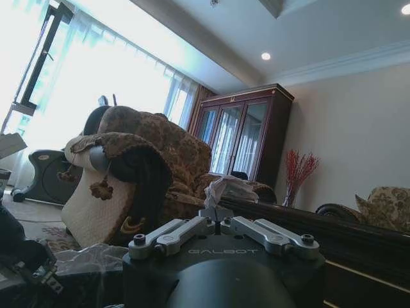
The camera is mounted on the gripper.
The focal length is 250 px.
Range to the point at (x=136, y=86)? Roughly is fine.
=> 3.7 m
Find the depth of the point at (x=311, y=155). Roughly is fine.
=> 3.0 m
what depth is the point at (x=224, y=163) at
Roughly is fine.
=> 3.6 m
